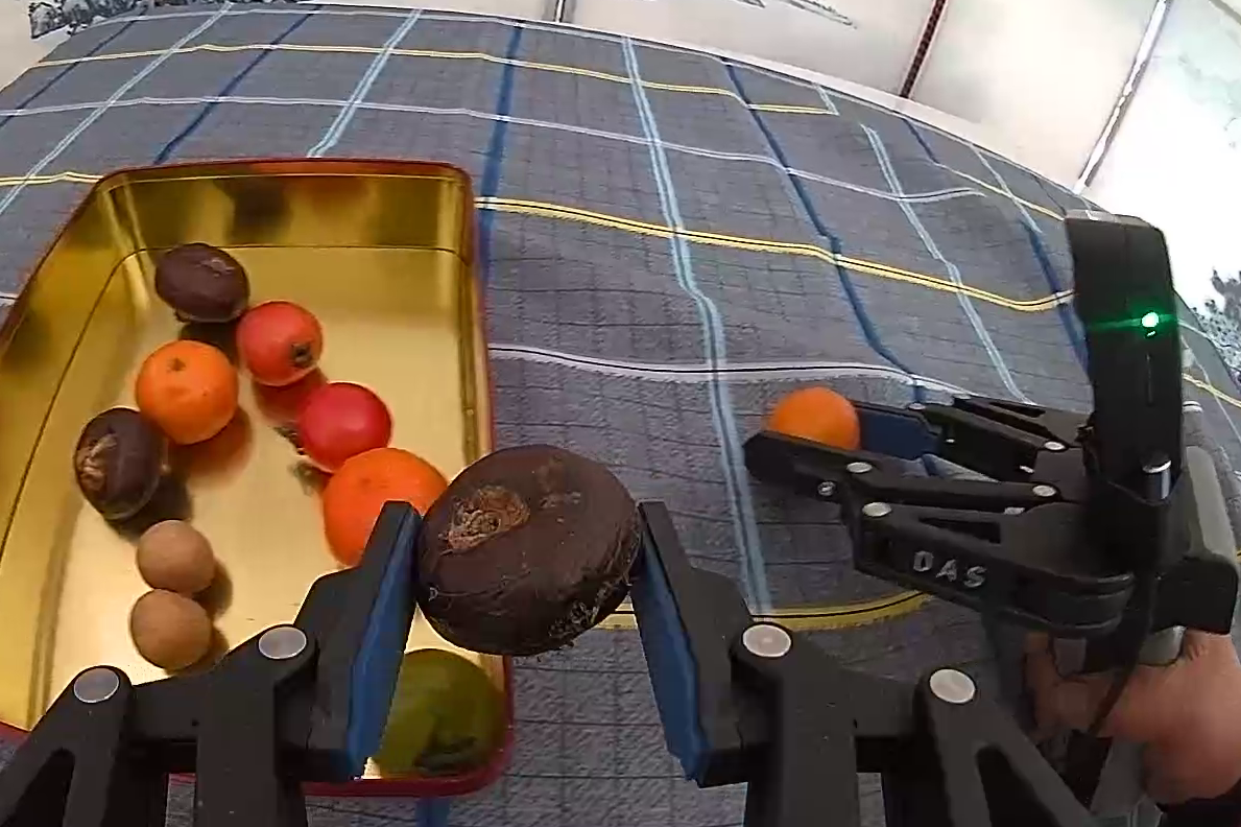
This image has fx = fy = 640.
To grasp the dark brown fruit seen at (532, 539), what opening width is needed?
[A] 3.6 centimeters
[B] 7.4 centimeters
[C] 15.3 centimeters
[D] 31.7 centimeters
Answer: A
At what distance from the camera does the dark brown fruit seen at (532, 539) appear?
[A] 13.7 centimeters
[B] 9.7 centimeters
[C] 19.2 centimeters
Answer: B
